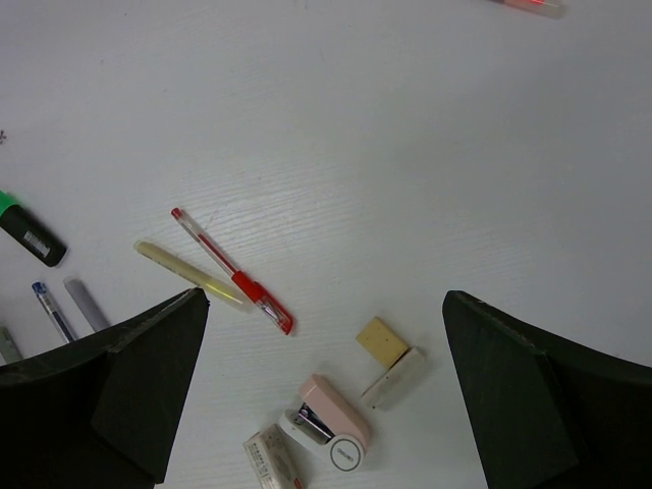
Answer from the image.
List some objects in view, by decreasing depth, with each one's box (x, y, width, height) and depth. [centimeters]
- green black highlighter: [0, 191, 67, 76]; 37.7 cm
- blue pen: [32, 282, 45, 61]; 37.3 cm
- gray pen: [63, 277, 48, 55]; 36.1 cm
- yellow pen: [134, 240, 119, 72]; 34.0 cm
- red pen: [171, 208, 123, 127]; 31.5 cm
- tan block: [357, 317, 53, 53]; 28.4 cm
- white box: [243, 424, 62, 65]; 27.8 cm
- pink stapler: [279, 375, 92, 97]; 27.6 cm
- white eraser: [362, 347, 64, 62]; 27.3 cm

